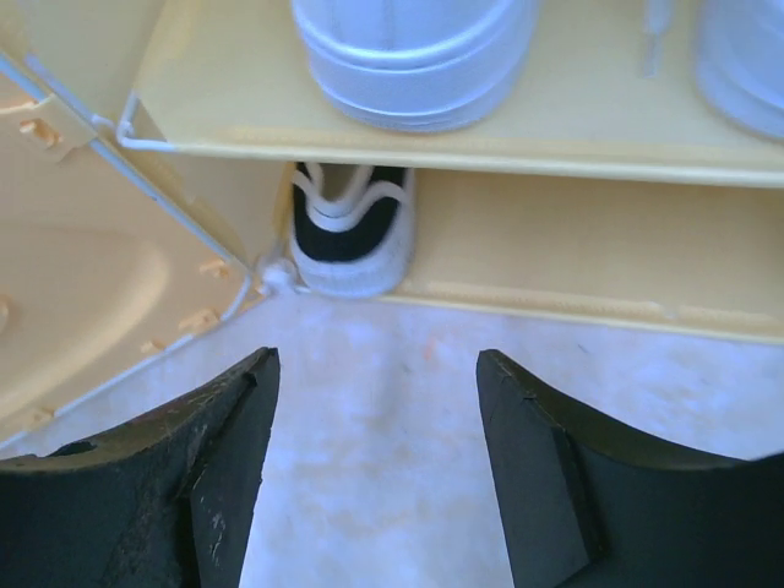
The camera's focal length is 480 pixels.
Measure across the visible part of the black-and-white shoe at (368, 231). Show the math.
Actual span ≈ 7.2 cm
Edge pixels: (292, 229), (415, 233)
Span in pixels = √((415 − 292)² + (233 − 229)²) = 123 px
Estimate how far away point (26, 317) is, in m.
0.247
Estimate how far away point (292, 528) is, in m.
0.274
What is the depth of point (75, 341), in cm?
28.0
